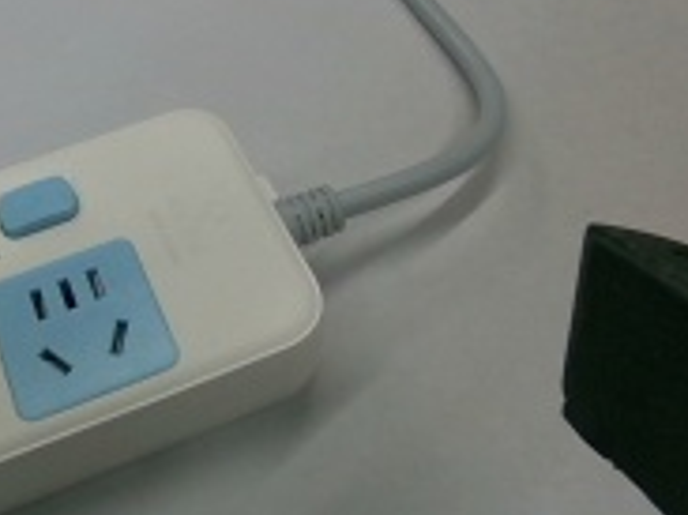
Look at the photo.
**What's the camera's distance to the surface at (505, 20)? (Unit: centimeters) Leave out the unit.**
27.7

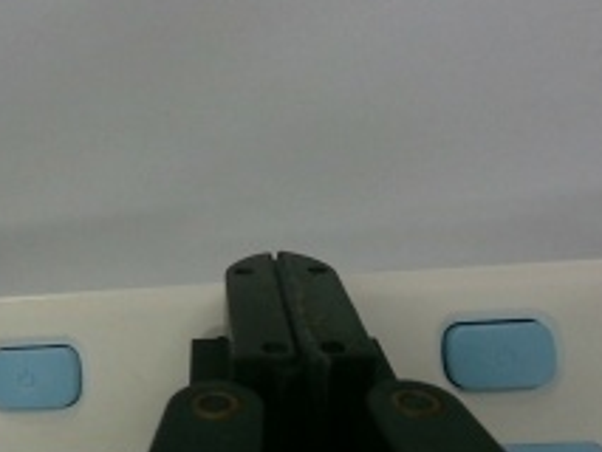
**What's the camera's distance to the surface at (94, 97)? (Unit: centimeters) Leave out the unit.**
15.1

